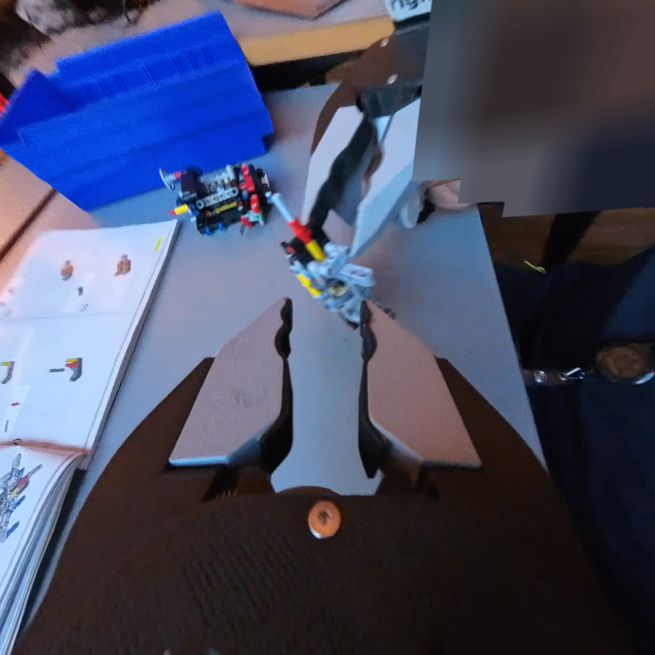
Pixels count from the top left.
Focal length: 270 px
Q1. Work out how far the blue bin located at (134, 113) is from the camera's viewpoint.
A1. about 0.303 meters

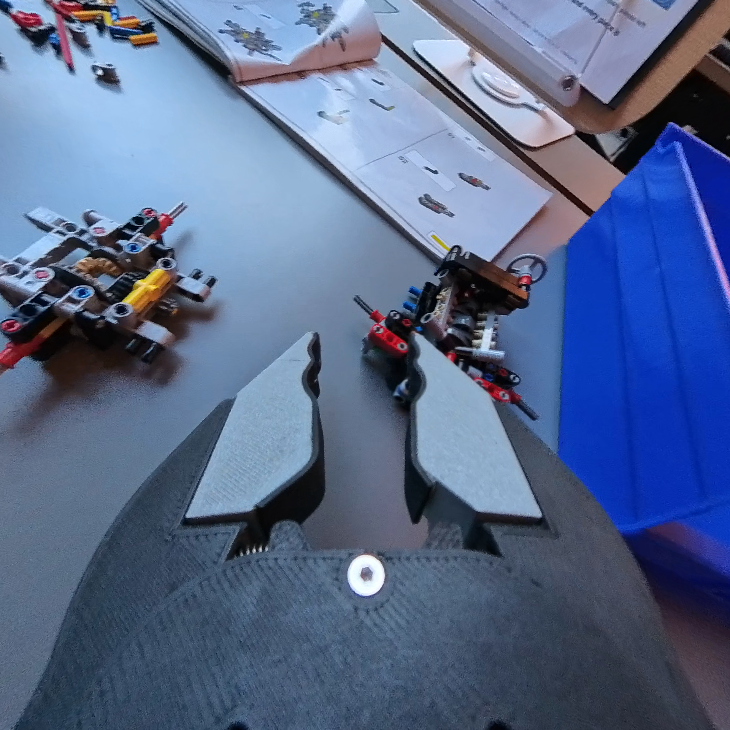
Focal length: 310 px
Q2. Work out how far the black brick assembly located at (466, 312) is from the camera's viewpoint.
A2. about 0.188 meters

